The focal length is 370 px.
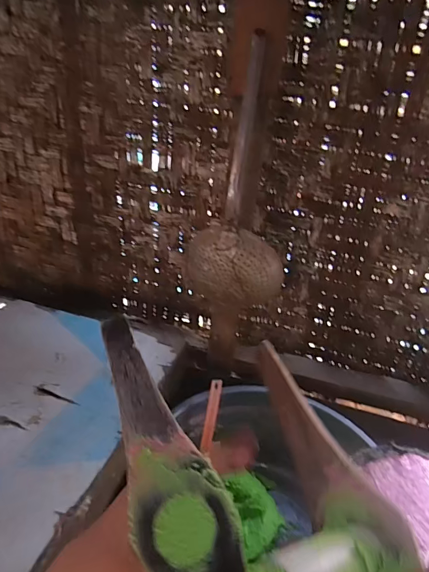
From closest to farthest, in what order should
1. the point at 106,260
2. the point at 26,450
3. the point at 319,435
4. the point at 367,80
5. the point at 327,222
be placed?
the point at 319,435, the point at 26,450, the point at 367,80, the point at 327,222, the point at 106,260

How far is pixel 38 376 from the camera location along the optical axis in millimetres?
619

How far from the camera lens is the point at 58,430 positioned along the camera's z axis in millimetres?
524

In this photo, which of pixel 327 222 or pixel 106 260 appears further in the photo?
pixel 106 260

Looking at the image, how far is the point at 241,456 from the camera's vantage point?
69.4cm

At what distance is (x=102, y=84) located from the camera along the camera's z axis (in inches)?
30.12

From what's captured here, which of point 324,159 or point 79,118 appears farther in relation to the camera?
point 79,118

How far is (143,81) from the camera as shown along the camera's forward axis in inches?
29.27

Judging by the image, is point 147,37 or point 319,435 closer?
point 319,435

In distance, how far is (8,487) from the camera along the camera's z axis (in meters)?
0.444

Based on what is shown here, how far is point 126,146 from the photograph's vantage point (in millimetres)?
801

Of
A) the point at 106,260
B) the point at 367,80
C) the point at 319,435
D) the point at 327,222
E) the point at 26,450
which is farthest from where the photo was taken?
the point at 106,260

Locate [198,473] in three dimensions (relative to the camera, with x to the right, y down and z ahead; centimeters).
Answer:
(-1.0, 12.7, 24.8)

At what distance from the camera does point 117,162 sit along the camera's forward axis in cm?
82.2

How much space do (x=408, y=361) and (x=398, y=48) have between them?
2.050 feet

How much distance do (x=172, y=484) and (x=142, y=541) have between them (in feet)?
0.115

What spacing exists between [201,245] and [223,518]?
1.569 feet

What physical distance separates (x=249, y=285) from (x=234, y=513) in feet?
1.470

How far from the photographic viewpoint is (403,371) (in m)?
0.841

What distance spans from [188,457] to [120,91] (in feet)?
2.456

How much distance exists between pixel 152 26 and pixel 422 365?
895 millimetres

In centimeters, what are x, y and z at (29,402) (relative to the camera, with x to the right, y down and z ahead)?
(-28.3, 17.8, 56.3)

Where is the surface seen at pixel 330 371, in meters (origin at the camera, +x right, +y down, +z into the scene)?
(0.283, 0.209, 0.900)
